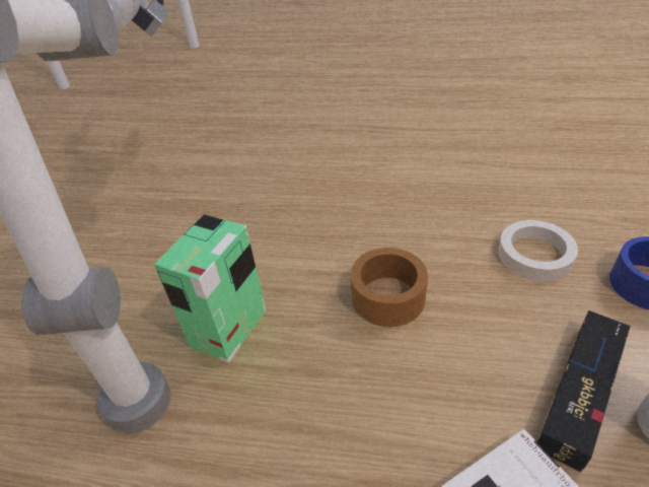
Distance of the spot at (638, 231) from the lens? 75.0 centimeters.
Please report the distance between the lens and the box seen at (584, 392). 52.6 centimeters.
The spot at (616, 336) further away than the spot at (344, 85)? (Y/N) N
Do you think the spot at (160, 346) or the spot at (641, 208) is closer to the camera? The spot at (160, 346) is closer.
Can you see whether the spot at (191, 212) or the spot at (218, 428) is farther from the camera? The farther one is the spot at (191, 212).
